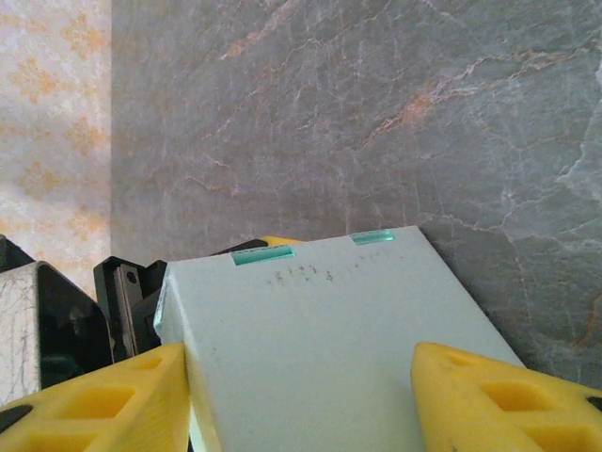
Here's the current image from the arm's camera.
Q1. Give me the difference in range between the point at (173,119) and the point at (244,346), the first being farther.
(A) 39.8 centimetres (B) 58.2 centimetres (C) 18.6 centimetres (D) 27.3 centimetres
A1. (D) 27.3 centimetres

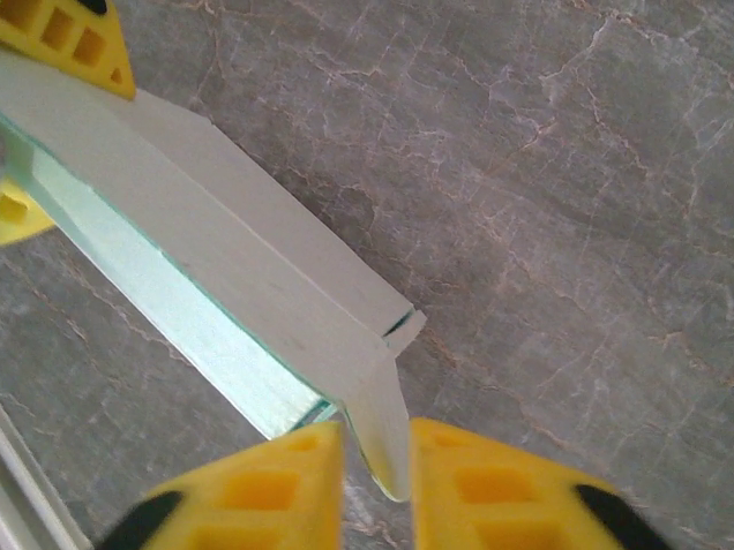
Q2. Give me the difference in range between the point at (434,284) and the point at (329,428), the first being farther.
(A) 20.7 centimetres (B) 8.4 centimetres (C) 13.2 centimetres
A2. (C) 13.2 centimetres

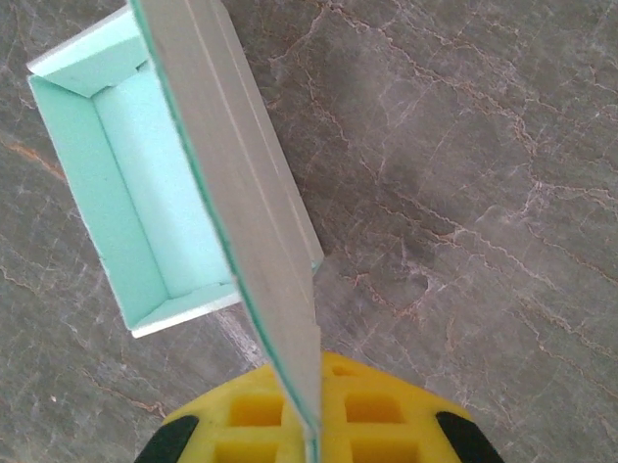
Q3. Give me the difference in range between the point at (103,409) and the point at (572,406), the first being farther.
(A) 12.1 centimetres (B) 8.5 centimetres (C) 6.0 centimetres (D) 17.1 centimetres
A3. (C) 6.0 centimetres

